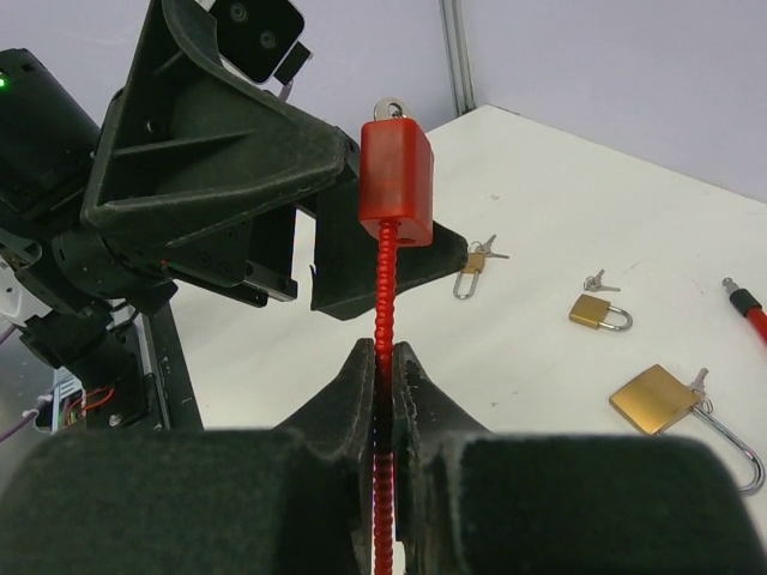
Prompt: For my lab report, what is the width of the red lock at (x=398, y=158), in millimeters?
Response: Just about 22 millimeters.

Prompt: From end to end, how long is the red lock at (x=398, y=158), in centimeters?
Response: Roughly 3 centimeters at its longest.

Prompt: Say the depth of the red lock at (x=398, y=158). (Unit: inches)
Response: Depth: 5 inches.

